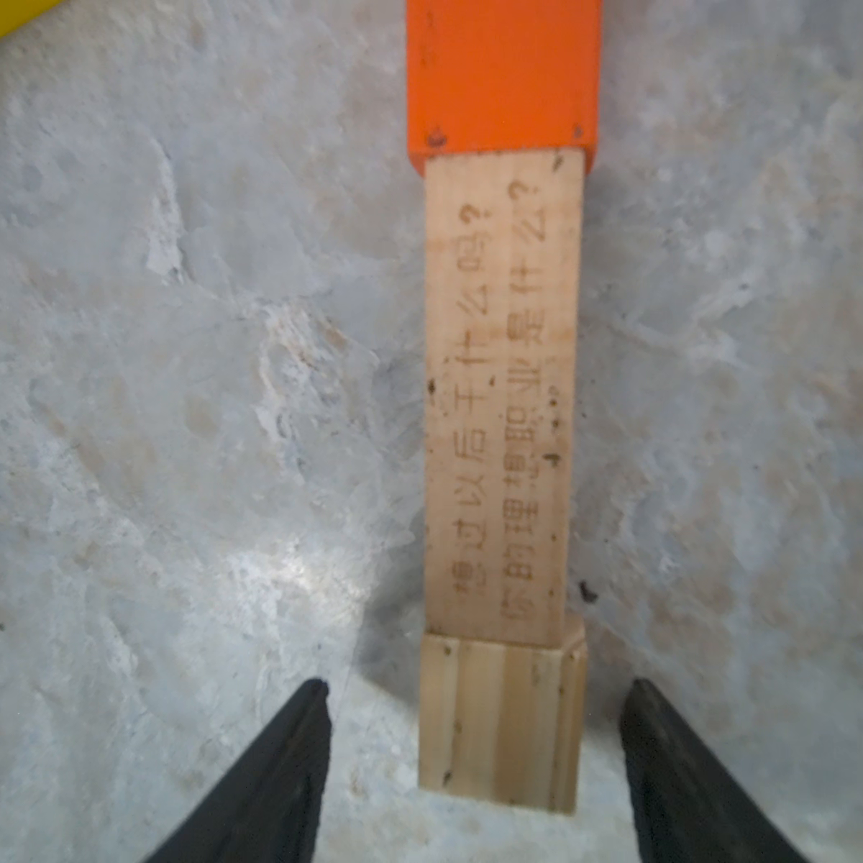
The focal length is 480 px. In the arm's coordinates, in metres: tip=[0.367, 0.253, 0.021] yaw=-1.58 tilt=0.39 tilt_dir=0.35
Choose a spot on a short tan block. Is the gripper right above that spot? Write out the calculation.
Short tan block: at (500, 693)
Going straight down, the gripper lands at: (484, 706)
Error right in the image: about 0.004 m
Error up in the image: about 0.008 m
Image right, in the arm's axes = (cos(yaw), sin(yaw)) = (cos(-1.58), sin(-1.58)) = (-0.009, -1.000)
Image up, in the arm's axes = (-sin(yaw), cos(yaw)) = (1.000, -0.009)
Move = error right * image right + error up * image up = 0.004 * (-0.009, -1.000) + 0.008 * (1.000, -0.009) = (0.008, -0.004) m
New position = tip + move = (0.367, 0.253) + (0.008, -0.004) = (0.375, 0.249) m
Length of the move = sqrt(0.008^2 + (-0.004)^2) = 0.009 m
Lined up (within 0.02 m)? 0.009 < 0.02, so yes
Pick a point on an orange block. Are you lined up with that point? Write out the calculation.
Orange block: at (500, 58)
Going straight down, the gripper lands at: (484, 706)
Error right in the image: about 0.003 m
Error up in the image: about 0.104 m
Image right, in the arm's axes = (cos(yaw), sin(yaw)) = (cos(-1.58), sin(-1.58)) = (-0.009, -1.000)
Image up, in the arm's axes = (-sin(yaw), cos(yaw)) = (1.000, -0.009)
Move = error right * image right + error up * image up = 0.003 * (-0.009, -1.000) + 0.104 * (1.000, -0.009) = (0.104, -0.004) m
New position = tip + move = (0.367, 0.253) + (0.104, -0.004) = (0.471, 0.249) m
Length of the move = sqrt(0.104^2 + (-0.004)^2) = 0.104 m
Lined up (within 0.02 m)? 0.104 >= 0.02, so no
